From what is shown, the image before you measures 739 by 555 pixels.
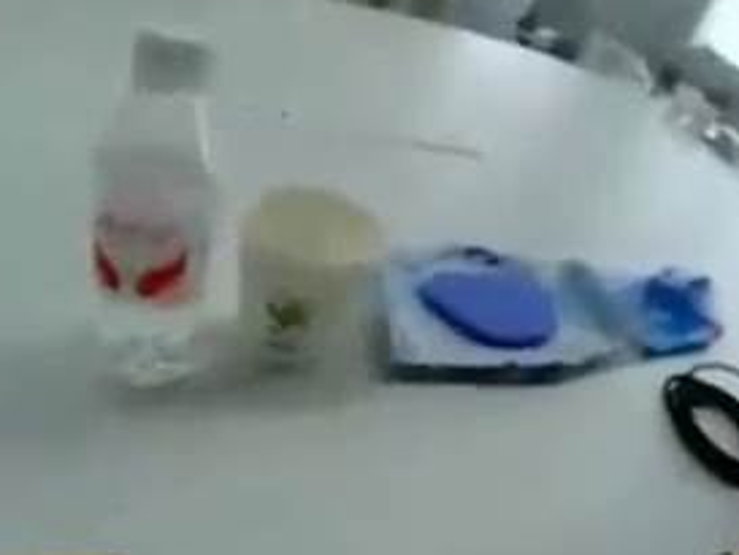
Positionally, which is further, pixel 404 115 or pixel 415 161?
pixel 404 115

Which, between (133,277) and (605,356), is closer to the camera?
(133,277)

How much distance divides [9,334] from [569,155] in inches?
27.48

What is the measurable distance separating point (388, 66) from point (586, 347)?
0.551 m

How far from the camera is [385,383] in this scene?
334 millimetres

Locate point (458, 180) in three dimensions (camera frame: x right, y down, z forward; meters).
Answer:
(0.089, -0.099, 0.570)

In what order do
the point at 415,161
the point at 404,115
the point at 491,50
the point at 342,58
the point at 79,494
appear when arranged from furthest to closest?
the point at 491,50, the point at 342,58, the point at 404,115, the point at 415,161, the point at 79,494

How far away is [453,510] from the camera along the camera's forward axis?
0.277 meters

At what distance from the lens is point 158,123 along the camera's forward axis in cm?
20.3

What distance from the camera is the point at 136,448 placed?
25.3 cm

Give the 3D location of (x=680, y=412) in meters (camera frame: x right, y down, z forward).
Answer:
(0.232, 0.098, 0.377)

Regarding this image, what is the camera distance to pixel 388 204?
1.607 ft

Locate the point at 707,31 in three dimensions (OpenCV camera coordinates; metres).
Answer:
(1.659, -1.274, 2.333)

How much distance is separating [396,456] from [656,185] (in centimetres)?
69.6

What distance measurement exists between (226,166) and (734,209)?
866 millimetres

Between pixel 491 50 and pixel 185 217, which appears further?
pixel 491 50

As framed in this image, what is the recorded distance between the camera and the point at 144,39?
0.186 metres

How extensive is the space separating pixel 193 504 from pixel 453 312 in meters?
0.213

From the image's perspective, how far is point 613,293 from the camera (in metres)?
0.445

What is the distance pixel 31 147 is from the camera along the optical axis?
41.1 cm

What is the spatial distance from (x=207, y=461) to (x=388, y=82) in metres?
0.601

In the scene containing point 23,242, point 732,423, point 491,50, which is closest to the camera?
point 23,242

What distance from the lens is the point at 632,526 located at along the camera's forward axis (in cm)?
29.5
